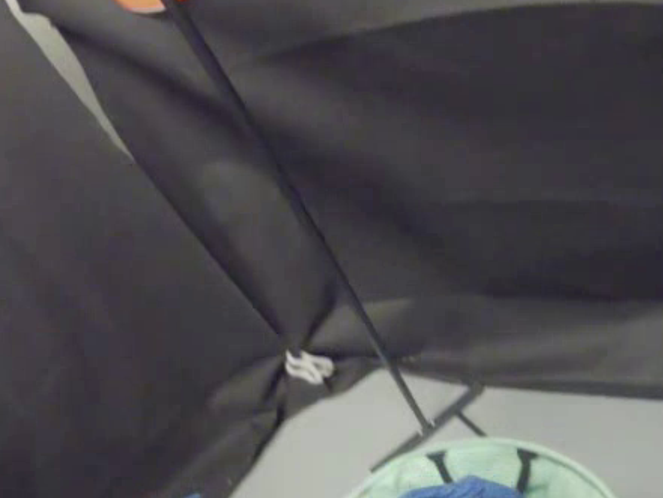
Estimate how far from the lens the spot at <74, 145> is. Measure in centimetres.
91.0 cm.
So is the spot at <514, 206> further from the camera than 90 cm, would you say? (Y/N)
N.
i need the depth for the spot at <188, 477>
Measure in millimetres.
1061 mm.
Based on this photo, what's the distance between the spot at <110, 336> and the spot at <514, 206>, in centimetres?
91.9 cm.
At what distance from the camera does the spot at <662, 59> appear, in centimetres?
42.7 cm.
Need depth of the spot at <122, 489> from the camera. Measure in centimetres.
101.5 cm.
